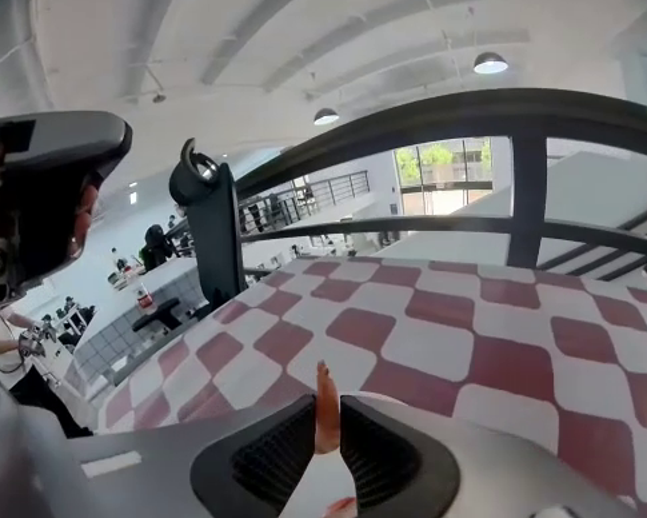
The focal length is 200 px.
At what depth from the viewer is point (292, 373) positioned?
202 mm

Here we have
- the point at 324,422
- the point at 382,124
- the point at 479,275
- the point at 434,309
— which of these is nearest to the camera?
the point at 324,422

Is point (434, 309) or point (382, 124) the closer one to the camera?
point (434, 309)

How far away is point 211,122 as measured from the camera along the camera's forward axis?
136.46 inches

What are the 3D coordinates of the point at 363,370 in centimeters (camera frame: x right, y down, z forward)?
(4.1, 11.2, 18.2)

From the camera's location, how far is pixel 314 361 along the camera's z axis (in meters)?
0.212

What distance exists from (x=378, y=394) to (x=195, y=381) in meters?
0.244

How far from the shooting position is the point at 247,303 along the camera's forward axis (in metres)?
0.392

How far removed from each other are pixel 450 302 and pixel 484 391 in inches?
5.23

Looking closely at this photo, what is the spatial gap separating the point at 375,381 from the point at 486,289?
208mm

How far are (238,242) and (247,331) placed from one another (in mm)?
305

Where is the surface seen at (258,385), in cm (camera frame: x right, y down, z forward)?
(-7.6, 14.2, 19.6)

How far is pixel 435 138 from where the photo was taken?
0.318 metres

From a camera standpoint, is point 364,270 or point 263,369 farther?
point 364,270

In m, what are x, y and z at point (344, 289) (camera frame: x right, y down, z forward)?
(0.037, 0.052, 0.345)

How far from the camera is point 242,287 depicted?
0.561 meters

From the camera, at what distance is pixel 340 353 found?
0.213 metres

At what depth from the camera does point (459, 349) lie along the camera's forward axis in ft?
0.550

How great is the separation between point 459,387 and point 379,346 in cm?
9.4

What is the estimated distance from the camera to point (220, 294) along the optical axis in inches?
24.22

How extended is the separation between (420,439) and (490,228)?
41.5 cm

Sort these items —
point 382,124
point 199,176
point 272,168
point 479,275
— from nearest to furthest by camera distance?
1. point 479,275
2. point 382,124
3. point 199,176
4. point 272,168

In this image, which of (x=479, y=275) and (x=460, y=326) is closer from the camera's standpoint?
(x=460, y=326)
